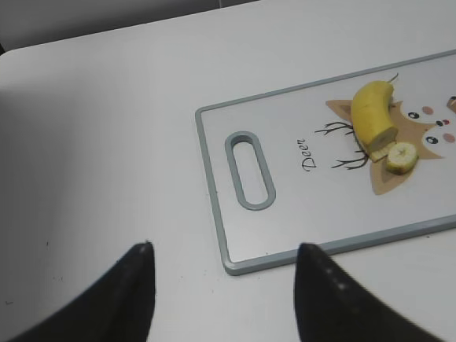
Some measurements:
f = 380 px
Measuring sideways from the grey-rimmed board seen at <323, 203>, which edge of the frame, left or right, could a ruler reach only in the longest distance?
Left.
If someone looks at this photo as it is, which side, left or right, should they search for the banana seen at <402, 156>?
Right.
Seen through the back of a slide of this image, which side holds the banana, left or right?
Left.
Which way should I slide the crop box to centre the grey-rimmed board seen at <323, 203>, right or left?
Right.
